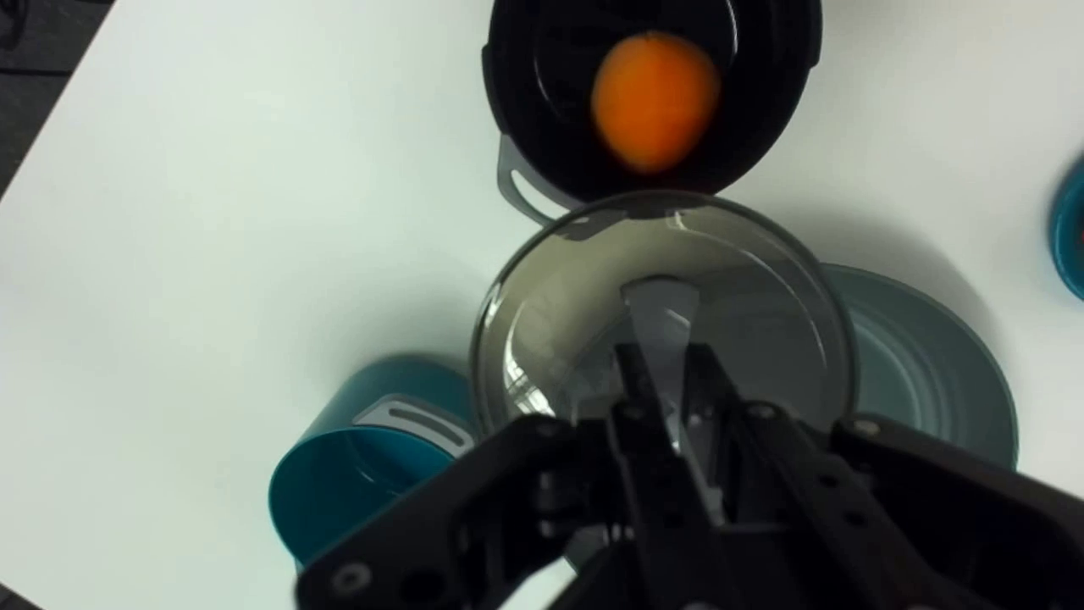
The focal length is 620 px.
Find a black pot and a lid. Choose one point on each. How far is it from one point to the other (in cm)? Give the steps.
Black pot: pixel (555, 36), depth ≈ 28.9 cm
Lid: pixel (664, 269), depth ≈ 17.7 cm
Difference in the image plane ≈ 11.9 cm
Depth difference = 28.9 − 17.7 = 11.2 cm
Distance = √(difference in the image plane² + depth difference²) = √(11.9² + 11.2²) = 16.3 cm
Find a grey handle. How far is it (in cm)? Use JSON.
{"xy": [510, 158], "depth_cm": 24.1}
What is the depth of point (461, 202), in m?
0.333
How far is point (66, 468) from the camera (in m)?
0.430
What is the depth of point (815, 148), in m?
0.306
